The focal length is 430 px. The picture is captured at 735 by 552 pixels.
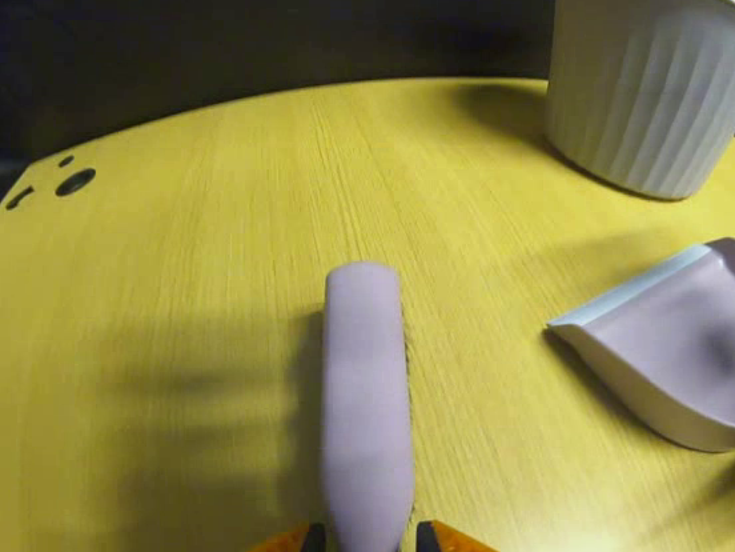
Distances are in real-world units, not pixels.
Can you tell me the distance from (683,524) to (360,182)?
0.358 m

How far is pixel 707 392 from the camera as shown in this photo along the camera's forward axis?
0.190 meters

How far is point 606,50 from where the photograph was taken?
0.801ft

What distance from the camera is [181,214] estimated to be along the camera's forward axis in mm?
340

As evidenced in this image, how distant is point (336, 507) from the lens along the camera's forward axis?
0.410ft

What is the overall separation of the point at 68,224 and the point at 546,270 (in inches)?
17.29

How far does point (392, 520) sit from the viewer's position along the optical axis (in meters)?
0.121

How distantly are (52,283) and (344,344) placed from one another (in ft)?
0.987

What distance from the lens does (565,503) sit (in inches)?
6.54

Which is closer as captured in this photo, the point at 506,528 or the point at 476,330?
the point at 506,528

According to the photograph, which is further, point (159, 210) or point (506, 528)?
point (159, 210)

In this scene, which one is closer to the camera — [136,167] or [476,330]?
[476,330]

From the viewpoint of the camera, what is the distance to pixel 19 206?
0.407 m

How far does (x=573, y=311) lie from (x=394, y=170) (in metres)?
0.200

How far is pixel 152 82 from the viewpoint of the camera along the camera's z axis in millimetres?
429

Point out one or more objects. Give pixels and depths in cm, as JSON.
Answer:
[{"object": "yellow wood-grain desk", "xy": [161, 355], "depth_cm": 24.2}, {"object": "lilac plastic broom", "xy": [366, 408], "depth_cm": 14.7}]

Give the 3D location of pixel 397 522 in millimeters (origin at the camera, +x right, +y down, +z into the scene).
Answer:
(10, 93, 121)

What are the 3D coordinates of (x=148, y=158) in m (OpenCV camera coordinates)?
(-0.245, -0.161, 0.424)
